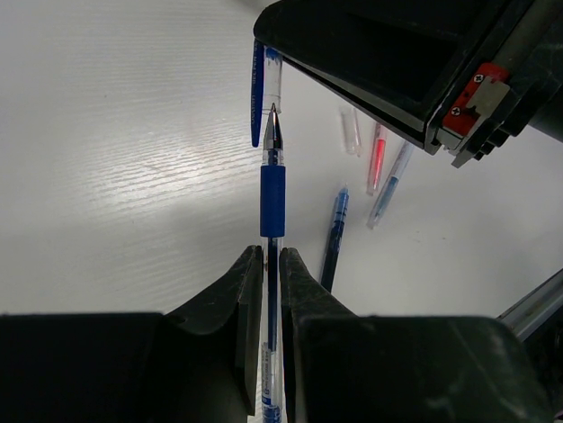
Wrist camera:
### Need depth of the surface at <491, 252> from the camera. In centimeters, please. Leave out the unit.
37.4

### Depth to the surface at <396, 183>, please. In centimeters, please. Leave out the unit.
33.2

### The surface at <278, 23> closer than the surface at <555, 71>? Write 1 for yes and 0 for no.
0

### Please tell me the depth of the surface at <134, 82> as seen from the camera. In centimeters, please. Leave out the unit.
25.0

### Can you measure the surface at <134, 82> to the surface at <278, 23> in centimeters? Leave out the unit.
15.6

